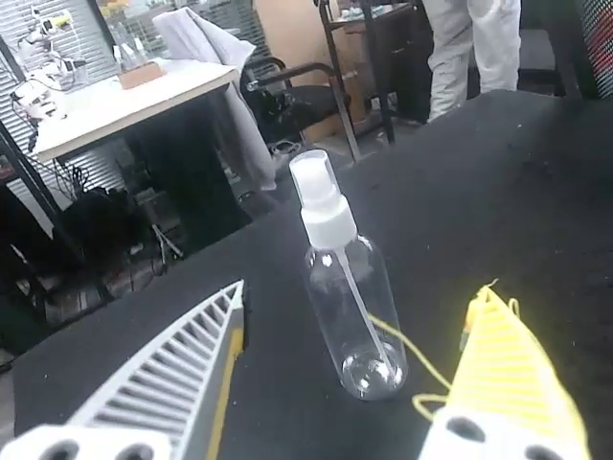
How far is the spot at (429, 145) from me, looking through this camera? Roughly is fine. 513 millimetres
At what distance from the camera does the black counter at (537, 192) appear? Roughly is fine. 369 millimetres
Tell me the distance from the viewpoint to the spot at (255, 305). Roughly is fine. 360 millimetres
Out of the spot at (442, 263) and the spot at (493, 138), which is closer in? the spot at (442, 263)
